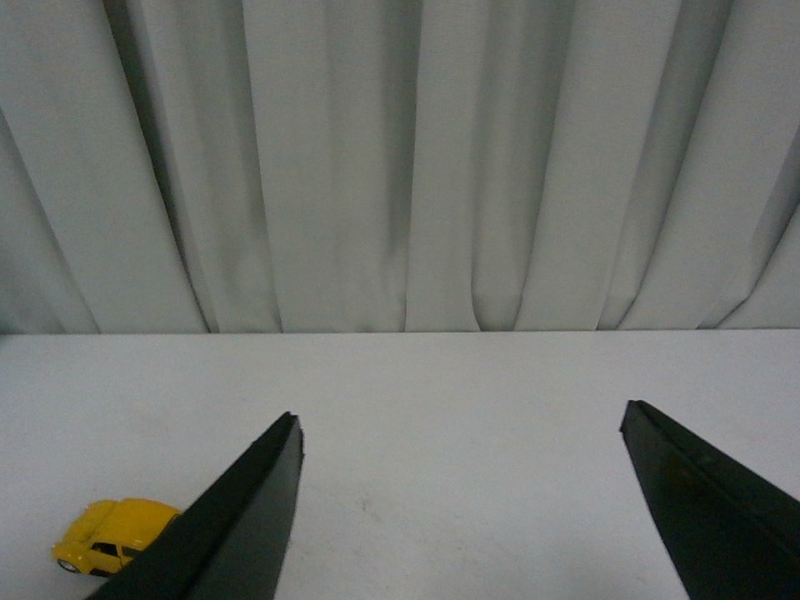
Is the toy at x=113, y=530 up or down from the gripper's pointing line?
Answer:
down
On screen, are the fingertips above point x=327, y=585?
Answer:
yes
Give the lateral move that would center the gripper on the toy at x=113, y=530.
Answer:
19.4 centimetres left
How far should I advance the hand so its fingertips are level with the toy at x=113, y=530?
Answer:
about 12.6 centimetres
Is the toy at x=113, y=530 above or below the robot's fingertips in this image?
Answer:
below
